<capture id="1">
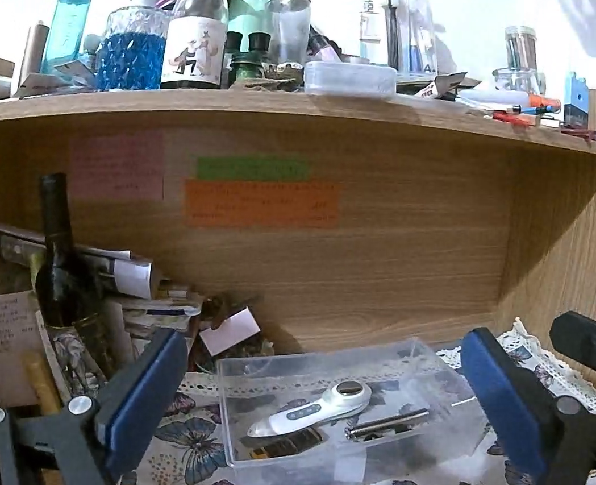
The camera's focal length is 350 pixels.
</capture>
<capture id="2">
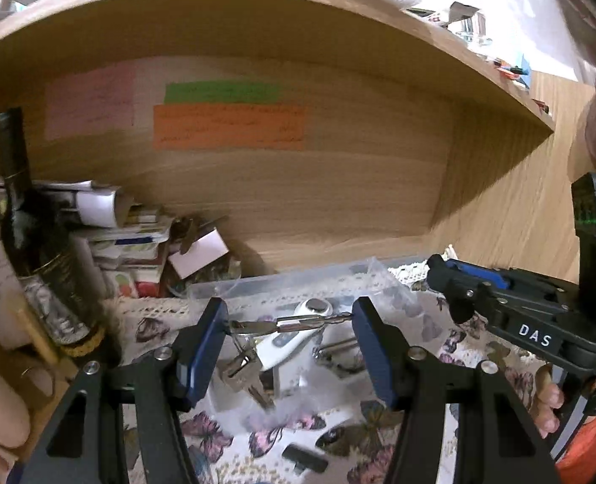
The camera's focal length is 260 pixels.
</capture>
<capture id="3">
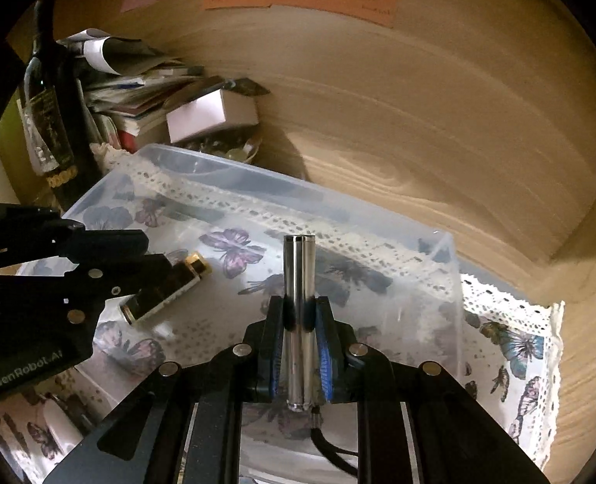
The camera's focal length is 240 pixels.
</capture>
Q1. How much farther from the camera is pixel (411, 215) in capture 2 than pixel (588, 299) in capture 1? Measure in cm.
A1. 14.1 centimetres.

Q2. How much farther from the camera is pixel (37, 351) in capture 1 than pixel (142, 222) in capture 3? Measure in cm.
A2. 9.9 centimetres.

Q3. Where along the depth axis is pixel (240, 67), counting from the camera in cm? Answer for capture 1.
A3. 26.4 centimetres.

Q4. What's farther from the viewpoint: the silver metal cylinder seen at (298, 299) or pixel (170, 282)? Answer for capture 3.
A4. Pixel (170, 282).

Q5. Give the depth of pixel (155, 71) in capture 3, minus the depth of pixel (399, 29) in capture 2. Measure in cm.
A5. 7.0 centimetres.

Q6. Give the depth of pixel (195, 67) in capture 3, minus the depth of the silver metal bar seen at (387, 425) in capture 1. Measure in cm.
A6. -14.0 centimetres.

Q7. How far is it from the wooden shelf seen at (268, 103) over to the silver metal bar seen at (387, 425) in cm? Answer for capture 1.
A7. 35.2 centimetres.

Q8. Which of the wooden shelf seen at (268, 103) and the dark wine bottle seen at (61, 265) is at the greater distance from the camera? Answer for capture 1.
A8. The dark wine bottle.

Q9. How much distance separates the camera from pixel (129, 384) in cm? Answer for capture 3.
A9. 11.0 centimetres.

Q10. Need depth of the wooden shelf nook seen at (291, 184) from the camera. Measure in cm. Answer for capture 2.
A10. 38.1 centimetres.

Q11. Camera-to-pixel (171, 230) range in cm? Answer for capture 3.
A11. 20.3 centimetres.

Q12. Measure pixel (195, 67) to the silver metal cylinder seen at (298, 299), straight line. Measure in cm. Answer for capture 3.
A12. 28.7 centimetres.

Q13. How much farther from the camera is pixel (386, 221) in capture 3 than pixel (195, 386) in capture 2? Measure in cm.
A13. 9.1 centimetres.

